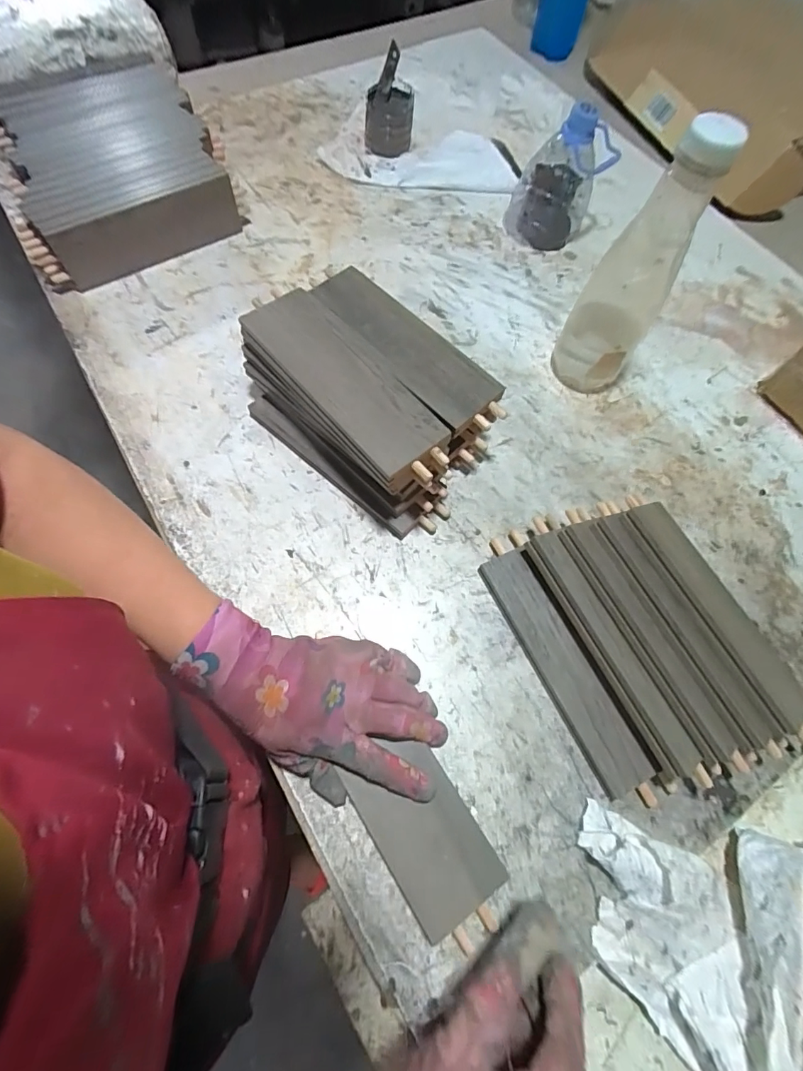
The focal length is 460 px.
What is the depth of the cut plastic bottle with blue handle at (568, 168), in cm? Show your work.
Opposite edges: (594, 108), (520, 242)
Physical size ≈ 18.6 cm
Size in pixels = √((594 - 520)² + (242 - 108)²) = 153 px
Distance = focal length · physical size / size in pixels = 460 · 18.6 / 153 = 55.9 cm
